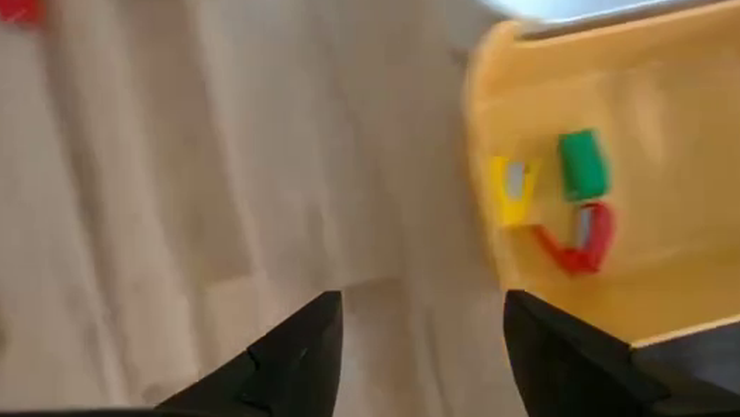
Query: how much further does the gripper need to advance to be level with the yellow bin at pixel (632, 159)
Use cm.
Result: 16.7 cm
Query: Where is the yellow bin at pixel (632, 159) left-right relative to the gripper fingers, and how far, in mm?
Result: right 133 mm
